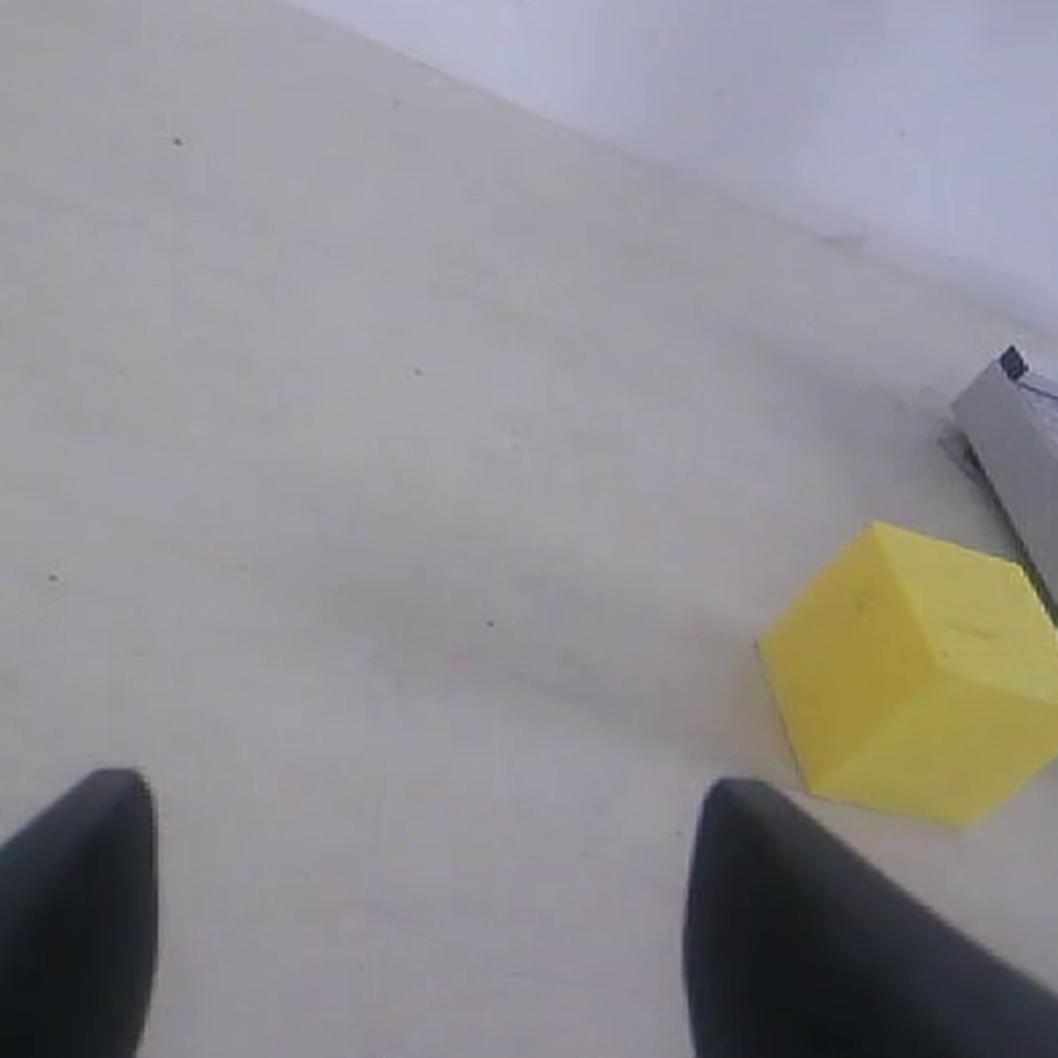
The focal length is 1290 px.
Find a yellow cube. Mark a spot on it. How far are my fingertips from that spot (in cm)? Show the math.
Where the fingertips would meet: at (428, 870), depth ≈ 12.1 cm
Yellow cube: at (928, 687), depth ≈ 35.3 cm
Ahead = object depth - fingertip depth = 35.3 - 12.1 = 23.2 cm
Right of the fingertips ≈ 13.5 cm
Down from the fingertips ≈ 0.4 cm
Straight-line distance = sqrt(ahead^2 + right^2 + down^2) = sqrt(23.2^2 + 13.5^2 + 0.4^2) = 26.8 cm
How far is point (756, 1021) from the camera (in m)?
0.10
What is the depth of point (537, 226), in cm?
56.9
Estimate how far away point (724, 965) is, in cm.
11.0
